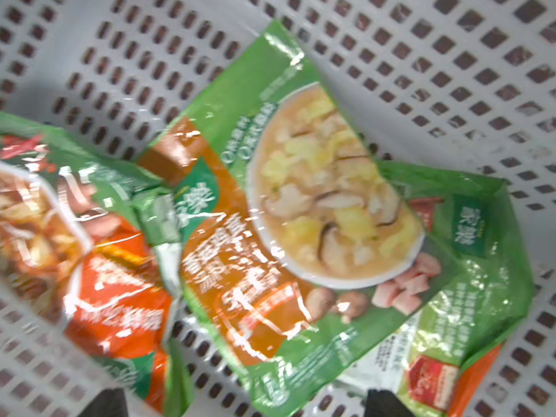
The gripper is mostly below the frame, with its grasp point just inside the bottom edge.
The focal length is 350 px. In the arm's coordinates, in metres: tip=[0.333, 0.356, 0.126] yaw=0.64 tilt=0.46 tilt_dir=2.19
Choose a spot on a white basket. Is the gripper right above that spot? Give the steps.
White basket: at (514, 51)
Where the gripper would land: (243, 309)
Gap right in the picture ≈ 0.095 m
Gap up in the picture ≈ 0.104 m
Picture right, in the arm's axes = (cos(yaw), sin(yaw)) = (cos(0.64), sin(0.64)) = (0.802, 0.597)
Picture up, in the arm's axes = (-sin(yaw), cos(yaw)) = (-0.597, 0.802)
Move = gap right * picture right + gap up * picture up = 0.095 * (0.802, 0.597) + 0.104 * (-0.597, 0.802) = (0.014, 0.140) m
Target = tip + move = (0.333, 0.356) + (0.014, 0.140) = (0.347, 0.496) m
Length of the move = sqrt(0.014^2 + 0.140^2) = 0.141 m
Lined up (within 0.02 m)? 0.141 >= 0.02, so no
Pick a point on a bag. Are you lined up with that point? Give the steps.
Bag: at (434, 360)
Where the gripper would land: (243, 309)
Gap right in the picture ≈ 0.106 m
Gap up in the picture ≈ -0.025 m
Picture right, in the arm's axes = (cos(yaw), sin(yaw)) = (cos(0.64), sin(0.64)) = (0.802, 0.597)
Picture up, in the arm's axes = (-sin(yaw), cos(yaw)) = (-0.597, 0.802)
Move = gap right * picture right + gap up * picture up = 0.106 * (0.802, 0.597) + (-0.025) * (-0.597, 0.802) = (0.100, 0.043) m
Target = tip + move = (0.333, 0.356) + (0.100, 0.043) = (0.433, 0.399) m
Length of the move = sqrt(0.100^2 + 0.043^2) = 0.109 m
Lined up (within 0.02 m)? 0.109 >= 0.02, so no
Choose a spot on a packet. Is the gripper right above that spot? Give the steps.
Packet: at (74, 216)
Where the gripper would land: (243, 309)
Gap right in the picture ≈ -0.088 m
Gap up in the picture ≈ 0.046 m
Picture right, in the arm's axes = (cos(yaw), sin(yaw)) = (cos(0.64), sin(0.64)) = (0.802, 0.597)
Picture up, in the arm's axes = (-sin(yaw), cos(yaw)) = (-0.597, 0.802)
Move = gap right * picture right + gap up * picture up = -0.088 * (0.802, 0.597) + 0.046 * (-0.597, 0.802) = (-0.098, -0.016) m
Target = tip + move = (0.333, 0.356) + (-0.098, -0.016) = (0.235, 0.340) m
Length of the move = sqrt((-0.098)^2 + (-0.016)^2) = 0.099 m
Lined up (within 0.02 m)? 0.099 >= 0.02, so no
